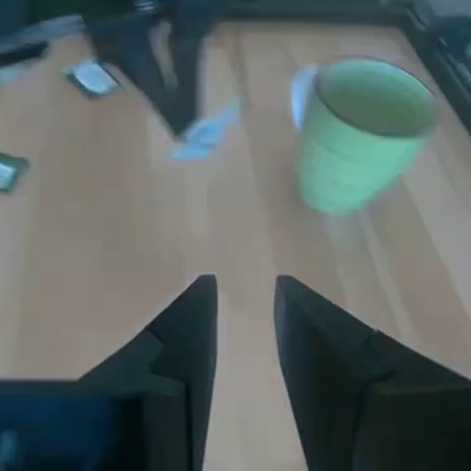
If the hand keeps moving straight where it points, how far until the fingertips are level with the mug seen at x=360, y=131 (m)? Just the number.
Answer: 0.189
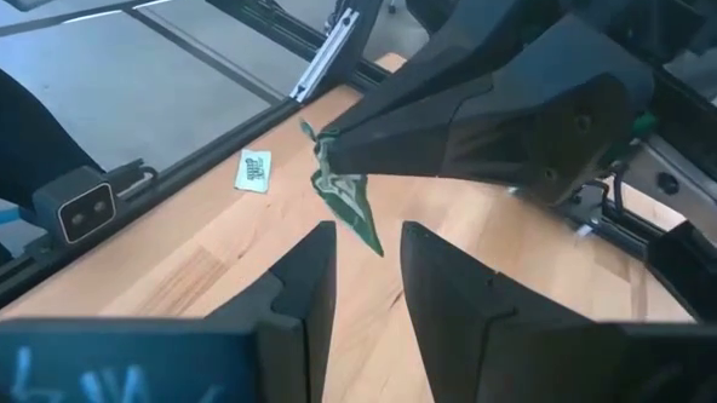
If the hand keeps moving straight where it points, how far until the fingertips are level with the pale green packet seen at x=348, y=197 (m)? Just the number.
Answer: 0.018
